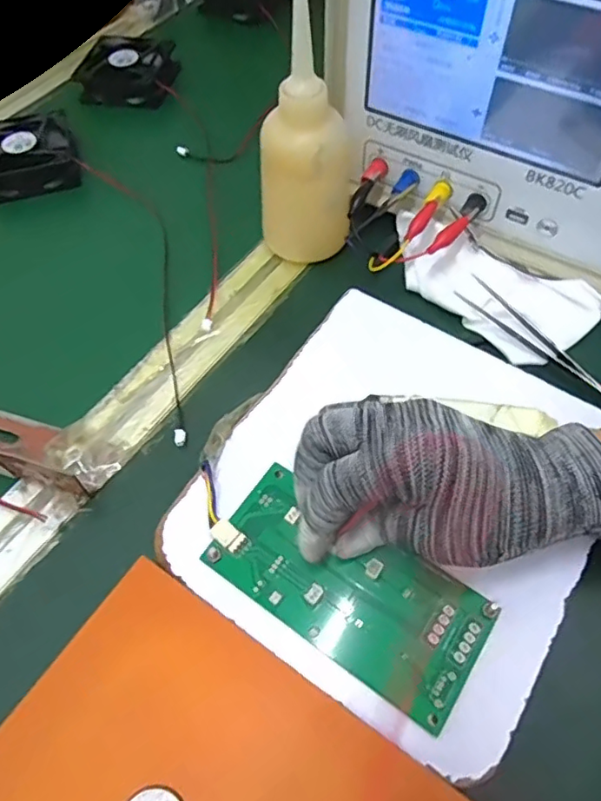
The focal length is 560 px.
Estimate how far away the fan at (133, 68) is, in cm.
54.3
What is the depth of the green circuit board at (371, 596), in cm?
27.6
